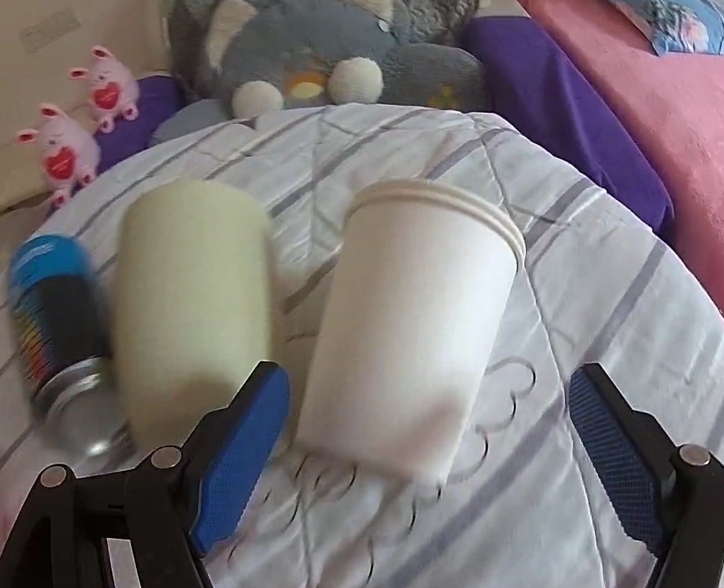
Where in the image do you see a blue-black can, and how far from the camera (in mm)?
[59,337], 158 mm

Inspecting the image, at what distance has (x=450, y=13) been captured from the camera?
0.703 meters

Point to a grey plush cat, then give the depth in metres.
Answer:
(309,49), 0.660 metres

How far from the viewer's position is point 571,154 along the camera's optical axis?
1.480 ft

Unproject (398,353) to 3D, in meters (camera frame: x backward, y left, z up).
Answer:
(-0.128, -0.011, -0.018)

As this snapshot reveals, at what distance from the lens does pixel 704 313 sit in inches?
6.42

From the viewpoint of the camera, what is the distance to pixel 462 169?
239mm

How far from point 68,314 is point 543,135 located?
0.527m

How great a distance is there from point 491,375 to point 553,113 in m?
0.458

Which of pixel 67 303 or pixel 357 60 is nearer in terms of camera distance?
pixel 67 303

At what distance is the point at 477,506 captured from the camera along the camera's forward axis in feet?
0.472

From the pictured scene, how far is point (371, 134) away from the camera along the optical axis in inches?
10.84

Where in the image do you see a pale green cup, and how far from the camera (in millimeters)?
(193, 295), 149 millimeters

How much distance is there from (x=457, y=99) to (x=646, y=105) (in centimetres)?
29.4

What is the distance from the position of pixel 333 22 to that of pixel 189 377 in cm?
70.1

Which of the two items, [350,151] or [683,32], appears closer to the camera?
[350,151]

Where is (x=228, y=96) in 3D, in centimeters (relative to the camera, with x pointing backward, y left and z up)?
(-71.3, 25.5, 35.2)

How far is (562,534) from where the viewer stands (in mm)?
130

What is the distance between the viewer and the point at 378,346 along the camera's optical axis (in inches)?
5.12

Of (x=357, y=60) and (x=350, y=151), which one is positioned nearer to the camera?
(x=350, y=151)

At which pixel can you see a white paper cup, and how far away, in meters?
(414, 329), 0.130 meters
